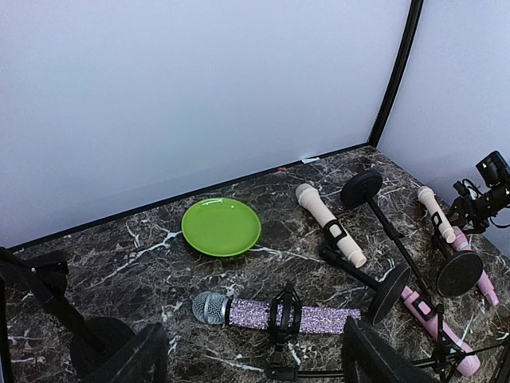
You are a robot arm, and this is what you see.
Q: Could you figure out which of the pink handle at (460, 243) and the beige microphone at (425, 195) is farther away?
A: beige microphone
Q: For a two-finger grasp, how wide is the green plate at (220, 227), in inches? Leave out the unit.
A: 5.9
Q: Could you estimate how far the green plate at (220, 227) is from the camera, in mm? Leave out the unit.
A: 525
